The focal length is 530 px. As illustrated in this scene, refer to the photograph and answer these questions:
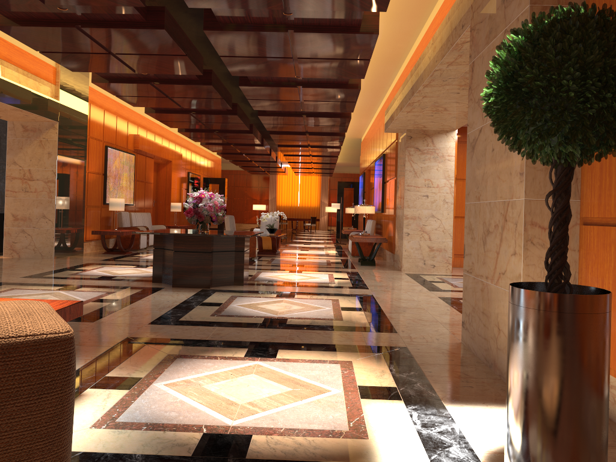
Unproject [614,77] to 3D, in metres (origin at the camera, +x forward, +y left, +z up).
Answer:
(1.94, -1.11, 0.48)

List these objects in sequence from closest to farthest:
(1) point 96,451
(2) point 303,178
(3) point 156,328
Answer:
(1) point 96,451 < (3) point 156,328 < (2) point 303,178

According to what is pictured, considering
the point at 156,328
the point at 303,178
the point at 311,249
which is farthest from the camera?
the point at 303,178

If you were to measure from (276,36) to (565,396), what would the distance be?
5.66 metres

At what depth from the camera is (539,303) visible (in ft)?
6.91

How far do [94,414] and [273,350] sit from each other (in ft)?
5.27

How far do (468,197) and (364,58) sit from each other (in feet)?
12.1

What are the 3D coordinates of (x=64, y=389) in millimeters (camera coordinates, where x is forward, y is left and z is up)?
(538, 246, -182)

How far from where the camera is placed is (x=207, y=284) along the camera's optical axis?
7.24 meters

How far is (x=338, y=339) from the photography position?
4532 mm

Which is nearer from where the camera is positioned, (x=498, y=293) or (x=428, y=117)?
(x=498, y=293)

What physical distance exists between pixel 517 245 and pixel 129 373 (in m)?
2.61

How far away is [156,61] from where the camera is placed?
8.04 m

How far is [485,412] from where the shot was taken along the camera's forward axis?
293 cm

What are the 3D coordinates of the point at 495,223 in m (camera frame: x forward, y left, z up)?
(3.78, -1.33, -0.10)

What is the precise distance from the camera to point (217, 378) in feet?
11.1

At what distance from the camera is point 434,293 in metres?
7.46

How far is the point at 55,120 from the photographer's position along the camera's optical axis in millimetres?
10563

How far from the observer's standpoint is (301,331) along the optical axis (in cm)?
479

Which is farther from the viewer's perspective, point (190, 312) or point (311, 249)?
point (311, 249)

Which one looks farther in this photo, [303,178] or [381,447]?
[303,178]

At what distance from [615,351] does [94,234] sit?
1192cm

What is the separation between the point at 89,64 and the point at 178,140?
11770mm
